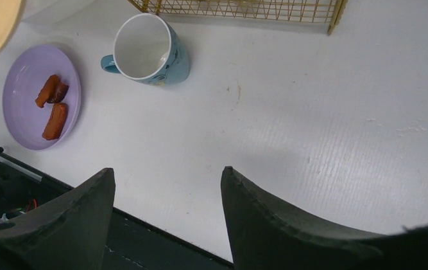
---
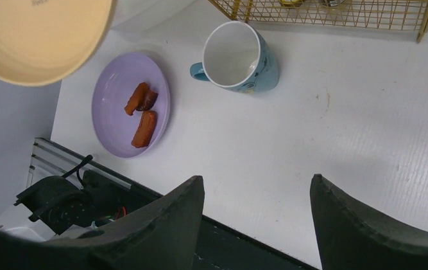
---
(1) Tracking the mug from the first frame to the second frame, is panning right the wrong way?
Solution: no
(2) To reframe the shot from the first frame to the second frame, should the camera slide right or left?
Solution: left
